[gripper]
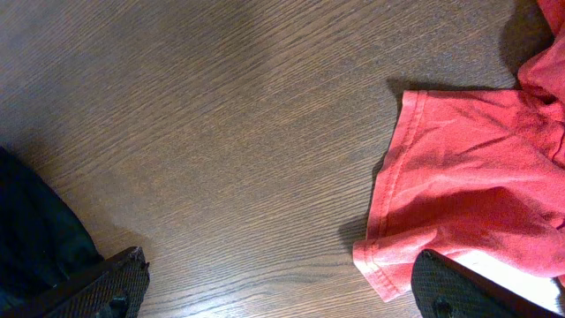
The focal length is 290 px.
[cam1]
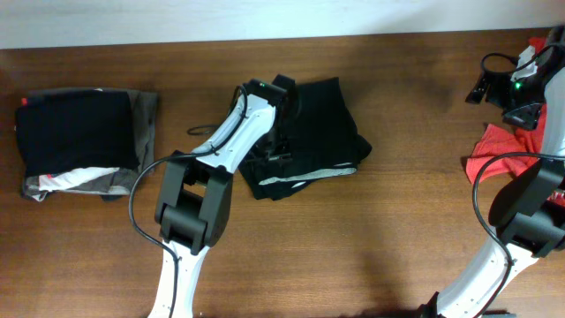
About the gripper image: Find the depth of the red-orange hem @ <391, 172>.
20.9 centimetres
